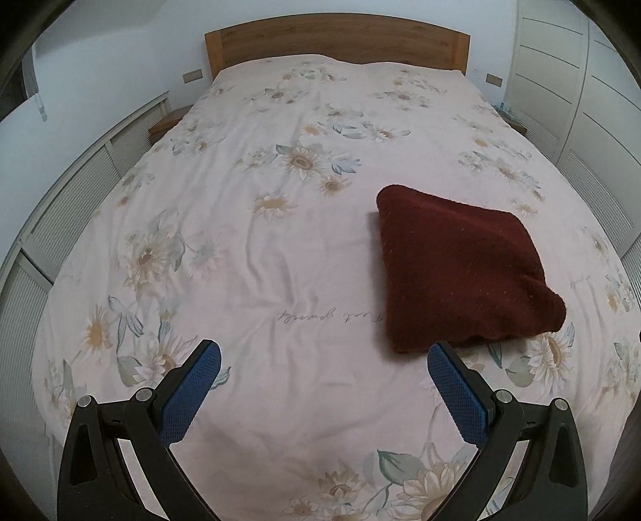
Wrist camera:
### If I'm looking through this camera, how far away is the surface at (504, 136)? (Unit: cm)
Approx. 71.6 cm

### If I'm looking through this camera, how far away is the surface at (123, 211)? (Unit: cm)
Approx. 45.2 cm

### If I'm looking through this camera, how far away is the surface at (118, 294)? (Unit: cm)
Approx. 32.0 cm

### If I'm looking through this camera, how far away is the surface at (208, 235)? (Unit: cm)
Approx. 38.8 cm

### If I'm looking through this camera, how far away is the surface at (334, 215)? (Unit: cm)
Approx. 40.6 cm

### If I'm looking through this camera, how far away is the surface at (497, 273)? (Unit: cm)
Approx. 25.5 cm

